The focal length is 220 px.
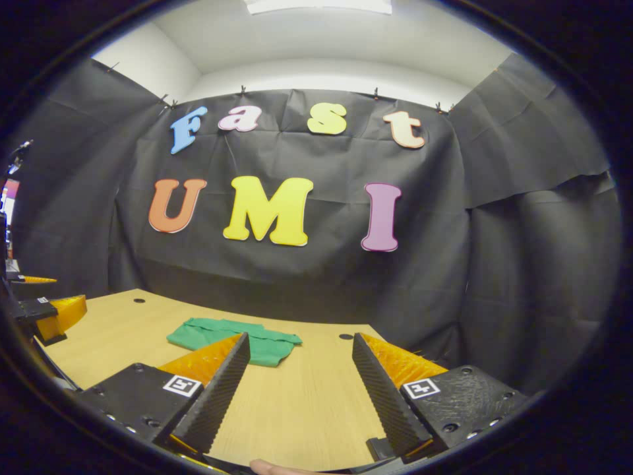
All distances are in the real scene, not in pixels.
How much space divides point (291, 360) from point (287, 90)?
1.533 metres

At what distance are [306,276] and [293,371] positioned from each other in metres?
0.437

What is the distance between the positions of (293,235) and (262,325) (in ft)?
1.350

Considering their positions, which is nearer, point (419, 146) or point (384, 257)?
point (384, 257)

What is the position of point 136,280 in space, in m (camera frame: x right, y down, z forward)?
(-0.898, 0.235, 0.745)

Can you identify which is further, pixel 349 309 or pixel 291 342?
pixel 349 309

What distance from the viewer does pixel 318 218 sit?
0.850 metres

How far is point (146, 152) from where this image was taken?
2.695 feet

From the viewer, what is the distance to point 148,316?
516mm

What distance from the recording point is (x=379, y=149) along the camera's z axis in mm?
930

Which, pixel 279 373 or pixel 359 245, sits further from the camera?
pixel 359 245

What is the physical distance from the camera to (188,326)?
0.546 meters

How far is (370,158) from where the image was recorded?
0.922 meters

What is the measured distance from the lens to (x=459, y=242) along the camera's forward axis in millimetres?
778

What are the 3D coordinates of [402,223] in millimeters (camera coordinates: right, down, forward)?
(362, -69, 832)

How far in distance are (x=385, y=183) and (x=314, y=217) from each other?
364 mm

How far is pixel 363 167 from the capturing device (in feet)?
2.983
